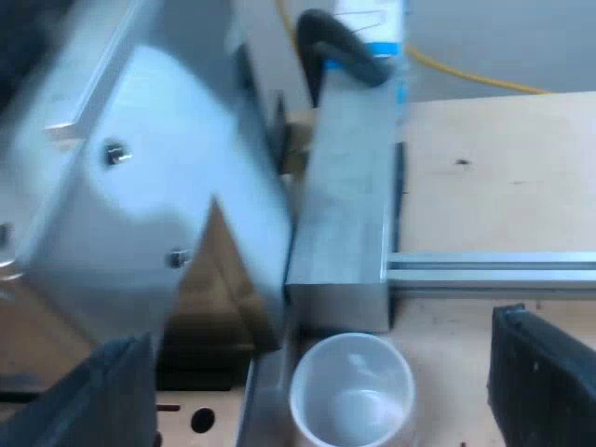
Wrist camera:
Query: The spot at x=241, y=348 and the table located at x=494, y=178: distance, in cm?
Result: Close to 31.4 cm.
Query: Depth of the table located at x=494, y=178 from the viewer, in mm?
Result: Depth: 583 mm.
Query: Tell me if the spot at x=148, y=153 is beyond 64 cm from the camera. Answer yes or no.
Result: no
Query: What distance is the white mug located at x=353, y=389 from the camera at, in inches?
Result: The depth is 16.8 in.
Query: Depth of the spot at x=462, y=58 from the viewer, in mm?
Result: Its depth is about 1085 mm.
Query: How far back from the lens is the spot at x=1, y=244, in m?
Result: 0.180 m or so.
